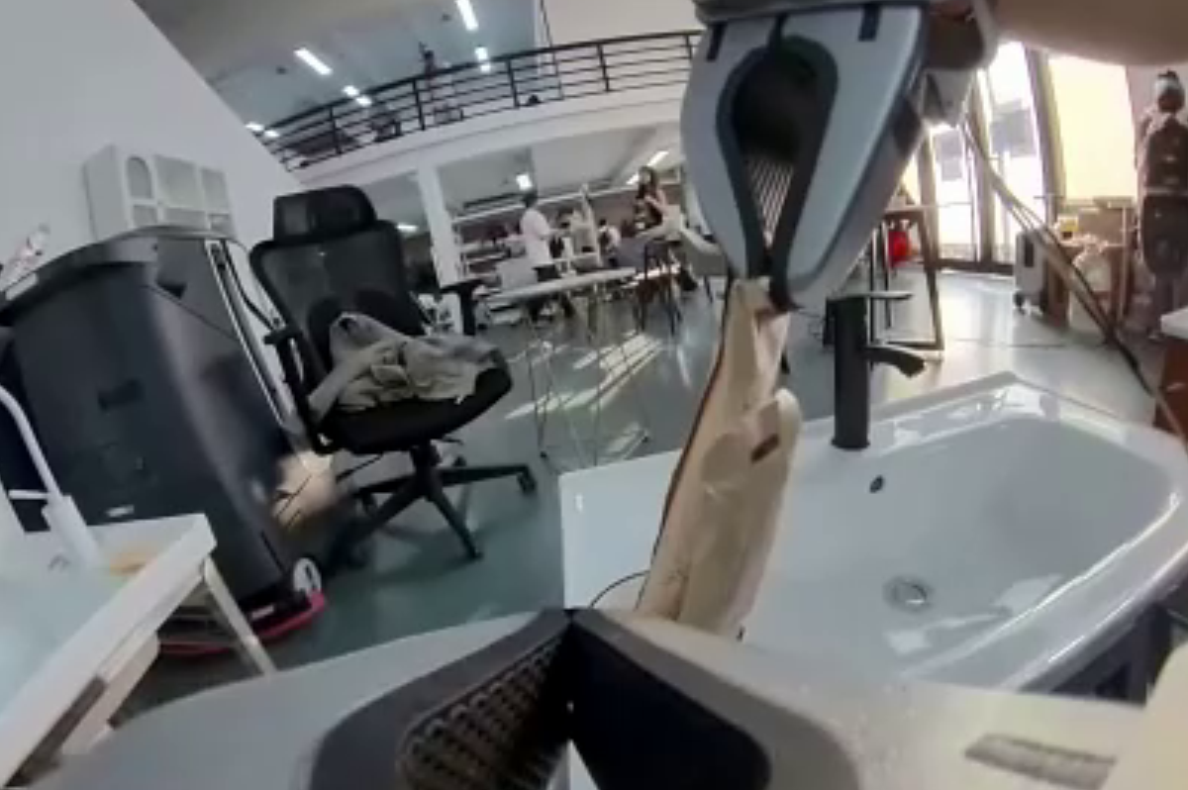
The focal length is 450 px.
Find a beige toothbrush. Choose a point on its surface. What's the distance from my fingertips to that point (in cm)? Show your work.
Where the fingertips would meet: pixel (607, 598), depth: about 11.0 cm
Beige toothbrush: pixel (726, 482), depth: about 13.2 cm
Forward = object depth - fingertip depth = 13.2 - 11.0 = 2.2 cm
Right of the fingertips: about 3.7 cm
Down from the fingertips: about -2.6 cm
Total distance = sqrt(forward^2 + right^2 + down^2) = sqrt(2.2^2 + 3.7^2 + (-2.6)^2) = 5.0 cm
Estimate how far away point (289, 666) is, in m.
0.864
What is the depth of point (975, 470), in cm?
39.3
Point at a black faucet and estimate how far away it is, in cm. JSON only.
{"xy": [853, 351], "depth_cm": 45.9}
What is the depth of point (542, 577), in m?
1.104
